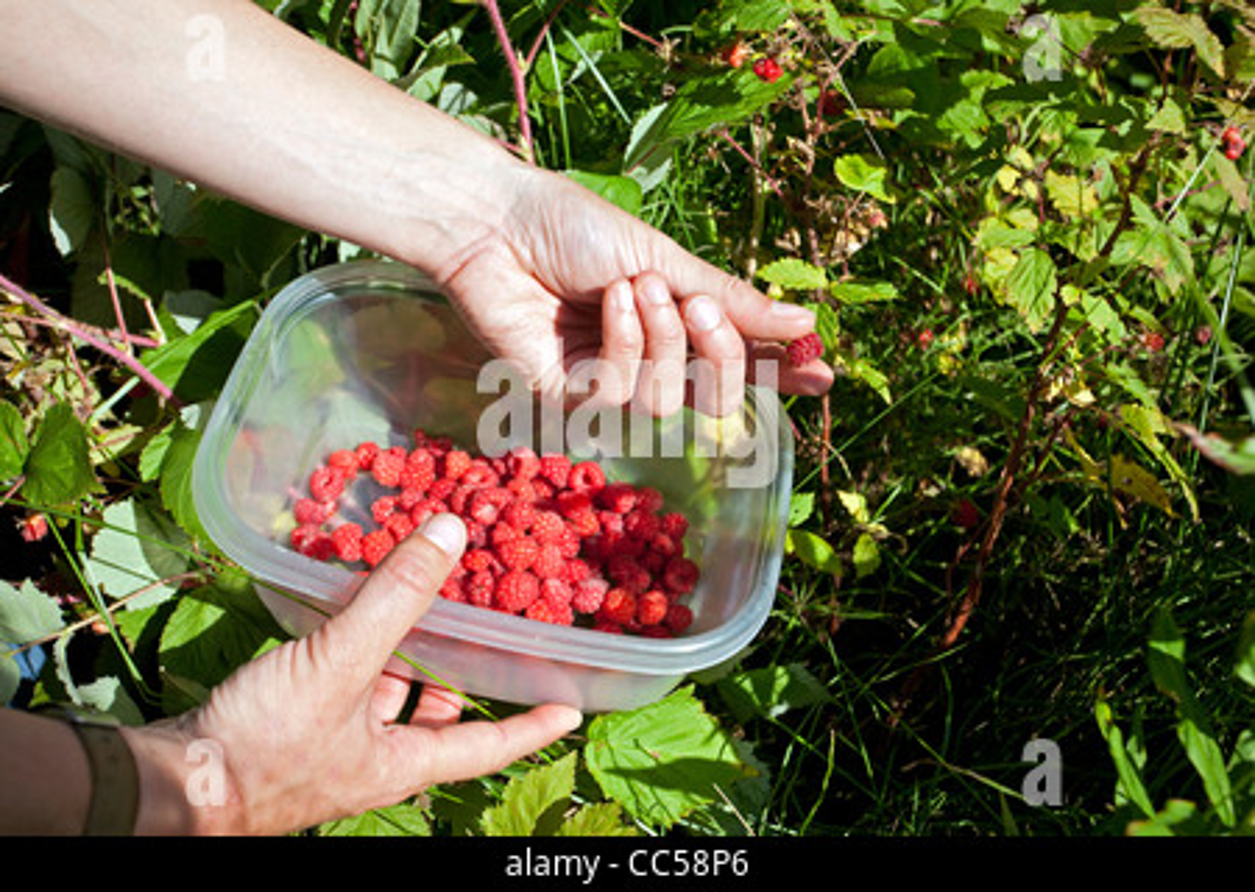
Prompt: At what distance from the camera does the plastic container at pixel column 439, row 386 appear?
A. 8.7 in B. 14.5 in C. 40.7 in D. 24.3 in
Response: D

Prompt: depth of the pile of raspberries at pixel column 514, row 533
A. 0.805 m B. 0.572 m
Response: B

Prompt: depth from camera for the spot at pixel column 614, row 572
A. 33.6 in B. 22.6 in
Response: B

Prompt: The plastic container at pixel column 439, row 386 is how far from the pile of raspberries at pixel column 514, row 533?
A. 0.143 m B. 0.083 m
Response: B

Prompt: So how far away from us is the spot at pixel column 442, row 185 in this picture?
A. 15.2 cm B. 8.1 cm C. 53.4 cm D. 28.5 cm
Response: C

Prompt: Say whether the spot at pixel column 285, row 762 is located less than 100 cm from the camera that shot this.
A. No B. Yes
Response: B

